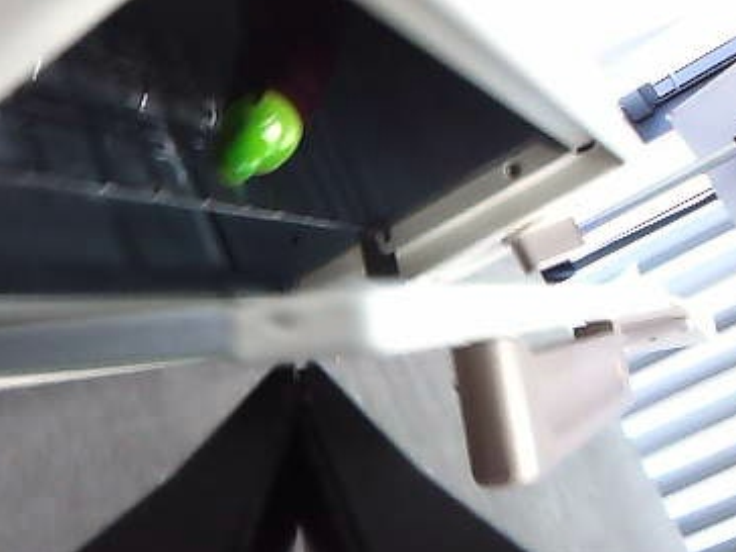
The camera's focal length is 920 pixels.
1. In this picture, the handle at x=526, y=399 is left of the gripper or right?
right
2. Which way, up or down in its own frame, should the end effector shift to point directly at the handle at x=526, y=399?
down
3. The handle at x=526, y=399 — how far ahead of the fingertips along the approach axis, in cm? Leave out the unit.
5.0
